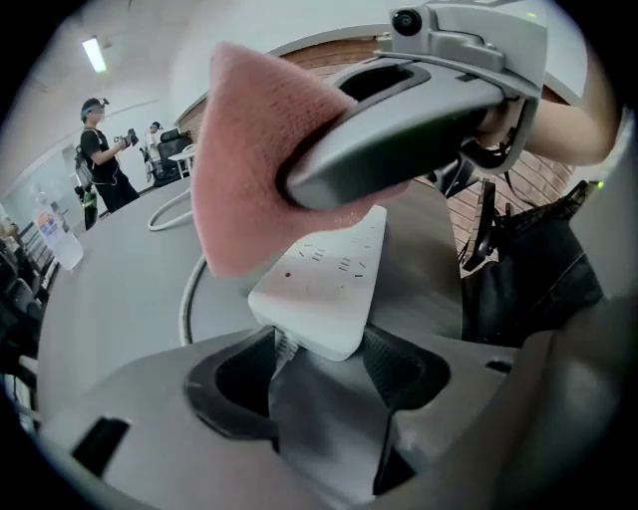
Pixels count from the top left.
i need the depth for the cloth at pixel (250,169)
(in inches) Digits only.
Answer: 2.1
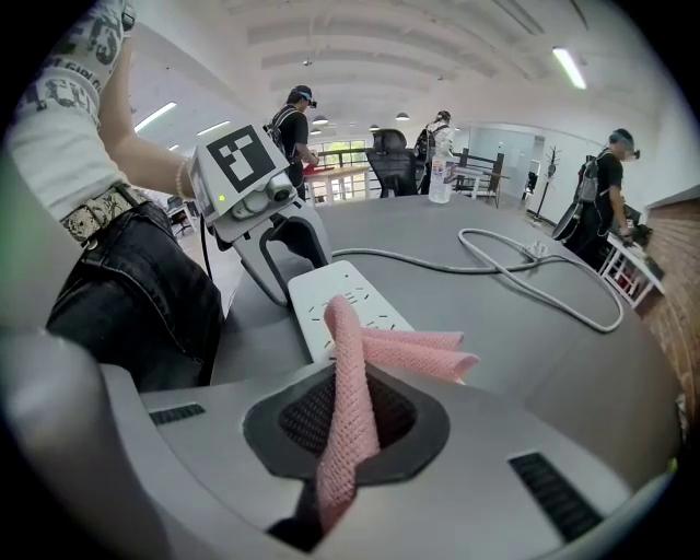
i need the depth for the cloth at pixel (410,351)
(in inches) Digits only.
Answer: 4.6
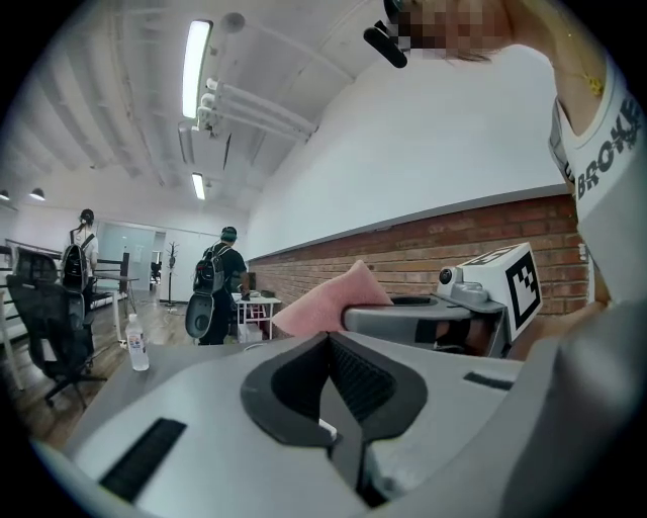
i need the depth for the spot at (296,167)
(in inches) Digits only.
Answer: 75.3
